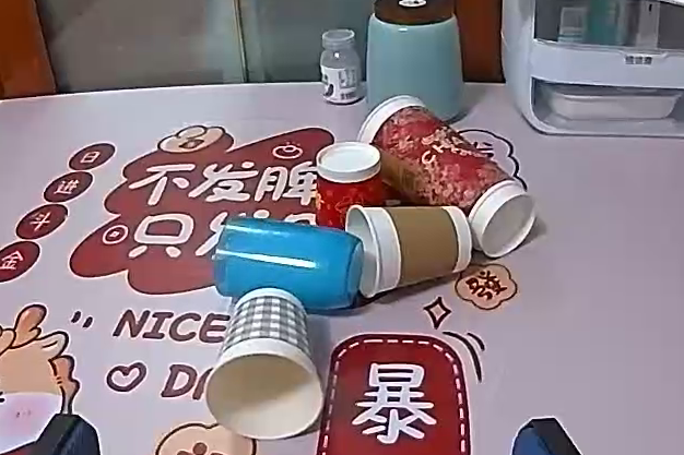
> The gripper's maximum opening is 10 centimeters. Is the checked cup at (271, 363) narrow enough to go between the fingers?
yes
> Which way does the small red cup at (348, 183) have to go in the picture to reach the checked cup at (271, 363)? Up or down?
down
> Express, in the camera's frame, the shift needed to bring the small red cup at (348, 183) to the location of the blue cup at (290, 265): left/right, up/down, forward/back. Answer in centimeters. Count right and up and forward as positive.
-4.6, -6.6, -5.4
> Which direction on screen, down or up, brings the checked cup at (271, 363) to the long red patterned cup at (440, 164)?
up
